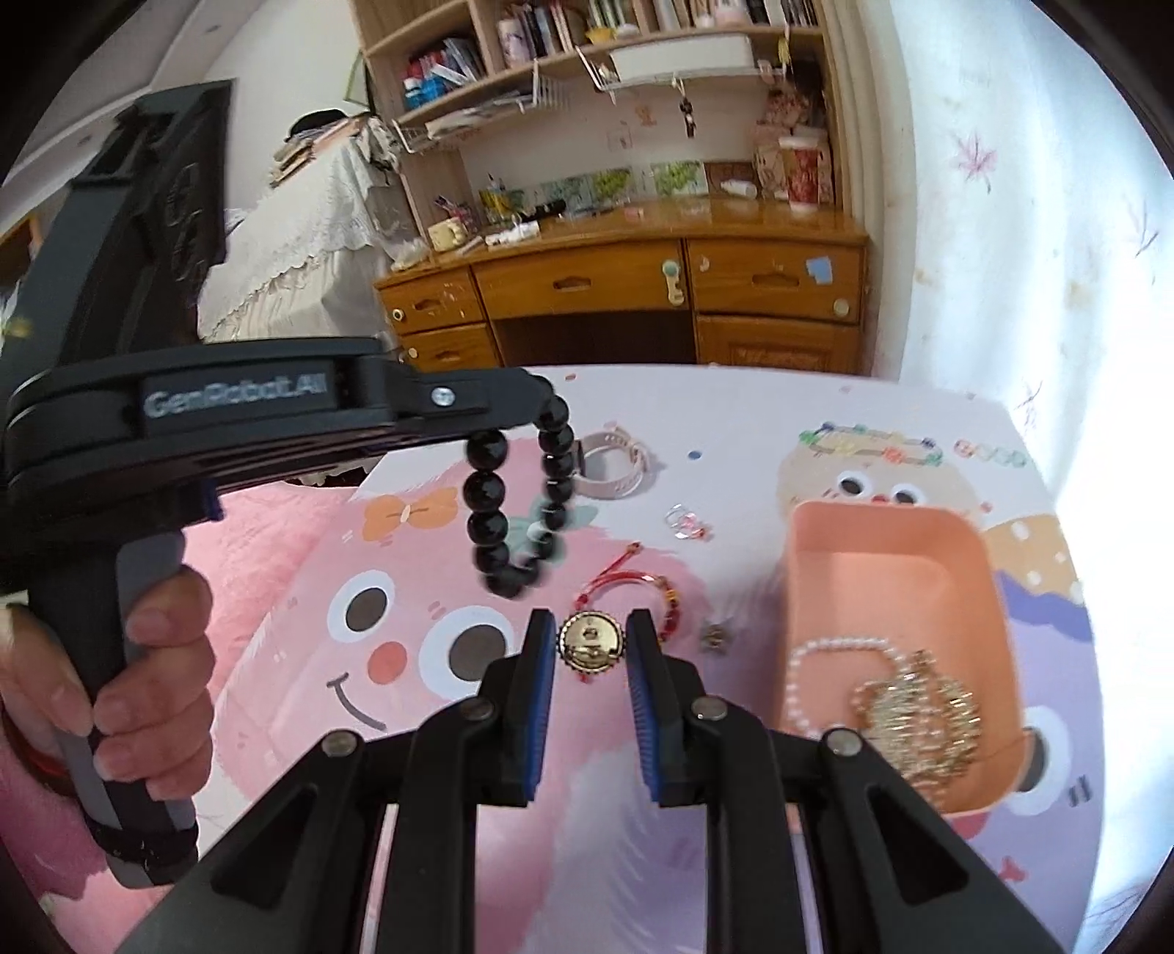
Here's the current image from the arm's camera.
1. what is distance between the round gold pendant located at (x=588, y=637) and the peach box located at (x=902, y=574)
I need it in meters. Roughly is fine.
approx 0.23 meters
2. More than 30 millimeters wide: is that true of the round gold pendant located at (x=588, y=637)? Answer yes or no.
no
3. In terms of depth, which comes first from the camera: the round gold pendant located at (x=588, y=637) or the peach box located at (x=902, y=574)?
The round gold pendant sits closer.
